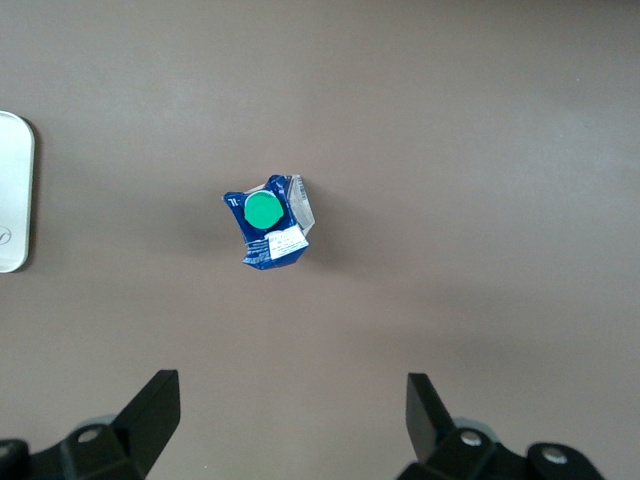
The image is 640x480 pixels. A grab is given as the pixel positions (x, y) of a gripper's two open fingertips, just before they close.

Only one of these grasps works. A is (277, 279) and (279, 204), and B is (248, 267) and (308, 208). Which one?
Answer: B

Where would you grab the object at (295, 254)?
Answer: [[236, 236], [307, 209]]

